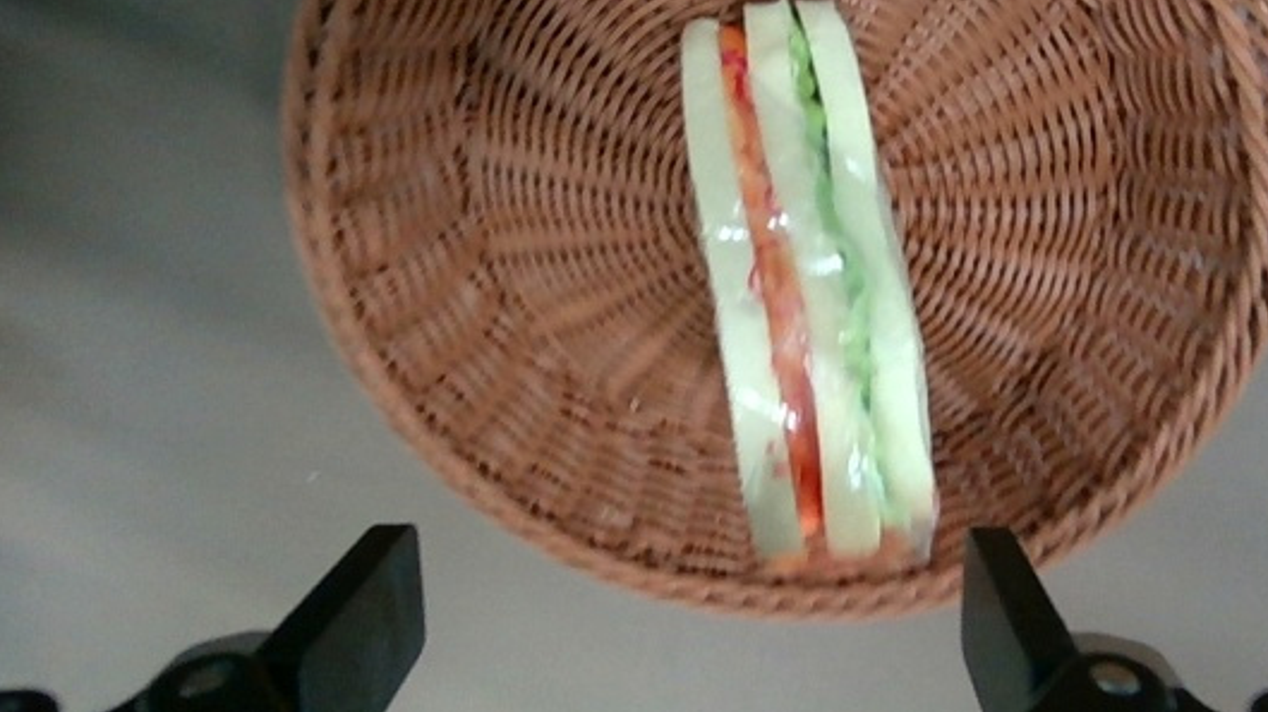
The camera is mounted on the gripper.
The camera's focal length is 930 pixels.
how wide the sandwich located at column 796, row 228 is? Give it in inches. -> 2.0 inches
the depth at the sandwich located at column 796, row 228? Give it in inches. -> 9.6 inches
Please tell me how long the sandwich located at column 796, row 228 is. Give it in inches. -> 6.1 inches
